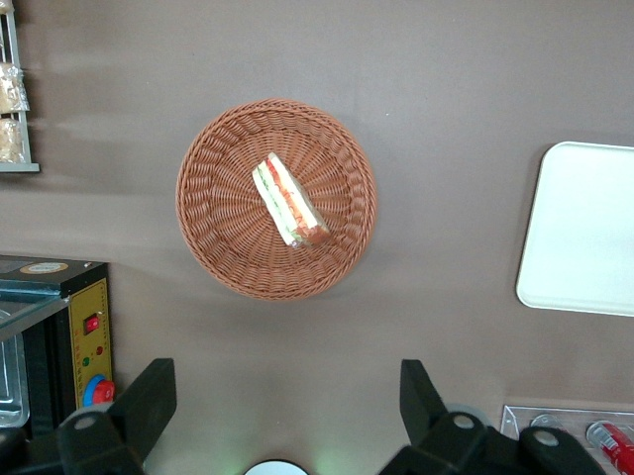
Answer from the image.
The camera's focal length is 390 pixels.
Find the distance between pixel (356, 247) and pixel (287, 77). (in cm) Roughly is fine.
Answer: 28 centimetres
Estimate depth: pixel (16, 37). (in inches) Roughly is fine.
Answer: 23 inches, roughly.
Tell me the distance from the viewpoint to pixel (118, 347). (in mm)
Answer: Somewhere near 672 millimetres.
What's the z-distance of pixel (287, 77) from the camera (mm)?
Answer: I'd say 576 millimetres.
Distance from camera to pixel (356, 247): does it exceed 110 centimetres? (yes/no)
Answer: no
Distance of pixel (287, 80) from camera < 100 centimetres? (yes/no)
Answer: yes
